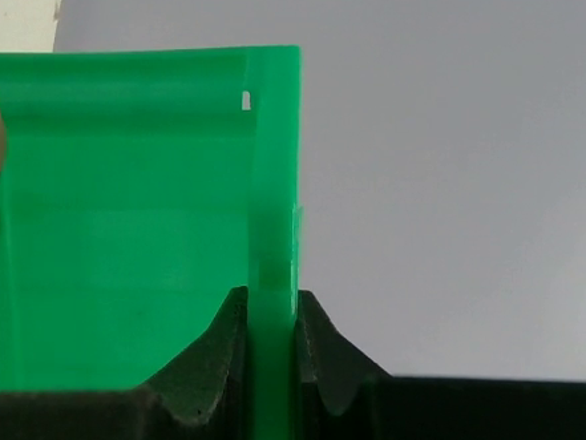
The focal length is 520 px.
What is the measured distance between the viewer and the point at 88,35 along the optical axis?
18.55 inches

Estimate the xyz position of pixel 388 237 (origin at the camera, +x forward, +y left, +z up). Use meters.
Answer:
(0.575, -0.104, -0.019)

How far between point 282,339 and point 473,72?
1.497 feet

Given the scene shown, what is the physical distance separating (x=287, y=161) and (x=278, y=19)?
38.1cm

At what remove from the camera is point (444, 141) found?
527 mm

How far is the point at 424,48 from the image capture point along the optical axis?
0.487 metres

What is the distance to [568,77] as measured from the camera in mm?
492

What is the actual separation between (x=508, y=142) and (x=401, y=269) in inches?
6.91

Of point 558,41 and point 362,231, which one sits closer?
point 558,41

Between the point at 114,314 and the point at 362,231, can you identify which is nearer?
the point at 114,314

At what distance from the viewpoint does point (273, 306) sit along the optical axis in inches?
4.24

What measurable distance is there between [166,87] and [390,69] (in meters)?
0.365

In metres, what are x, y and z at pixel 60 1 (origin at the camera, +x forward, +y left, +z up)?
(0.417, 0.189, 0.177)

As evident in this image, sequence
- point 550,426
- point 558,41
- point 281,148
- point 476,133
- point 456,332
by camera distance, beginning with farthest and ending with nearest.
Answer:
1. point 456,332
2. point 476,133
3. point 558,41
4. point 281,148
5. point 550,426

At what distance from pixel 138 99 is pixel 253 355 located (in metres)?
0.106

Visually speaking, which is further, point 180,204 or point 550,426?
point 180,204

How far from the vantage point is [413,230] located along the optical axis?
57.2 cm

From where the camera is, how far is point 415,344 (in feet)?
2.141

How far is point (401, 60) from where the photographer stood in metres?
0.492

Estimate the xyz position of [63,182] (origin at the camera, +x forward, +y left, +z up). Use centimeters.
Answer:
(19.3, 8.6, 1.4)

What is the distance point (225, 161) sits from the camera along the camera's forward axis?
19.2cm

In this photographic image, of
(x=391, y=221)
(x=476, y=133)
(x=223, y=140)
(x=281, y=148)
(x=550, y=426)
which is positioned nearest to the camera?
(x=550, y=426)

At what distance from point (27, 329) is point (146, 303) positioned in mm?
49
